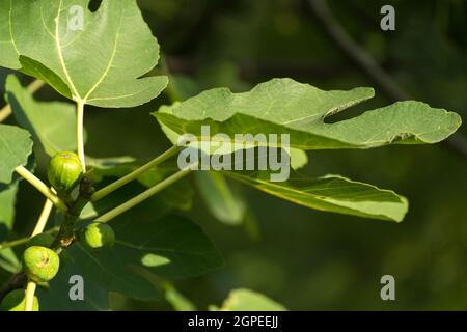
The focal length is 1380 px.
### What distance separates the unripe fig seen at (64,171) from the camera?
Close to 0.849 meters.

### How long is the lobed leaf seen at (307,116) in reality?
Estimated 0.185 meters.

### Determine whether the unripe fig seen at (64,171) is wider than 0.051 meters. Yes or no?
No

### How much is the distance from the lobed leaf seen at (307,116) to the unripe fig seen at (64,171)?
Somewhere around 0.154 meters.

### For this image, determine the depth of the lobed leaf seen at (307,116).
That's 0.856 meters.

